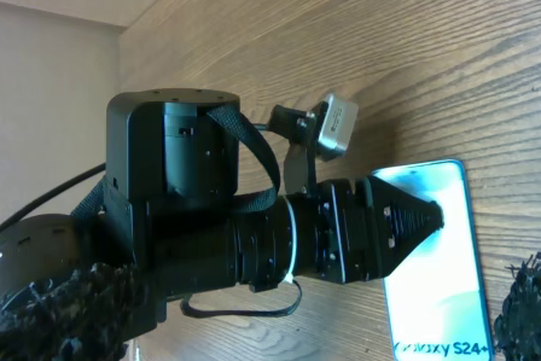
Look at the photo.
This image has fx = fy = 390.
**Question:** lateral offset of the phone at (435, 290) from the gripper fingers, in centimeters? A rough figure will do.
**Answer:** It's 9 cm right.

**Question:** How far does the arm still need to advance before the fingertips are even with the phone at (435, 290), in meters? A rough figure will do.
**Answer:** 0.17 m forward.

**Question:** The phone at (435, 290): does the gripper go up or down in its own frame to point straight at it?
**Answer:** Shift down.

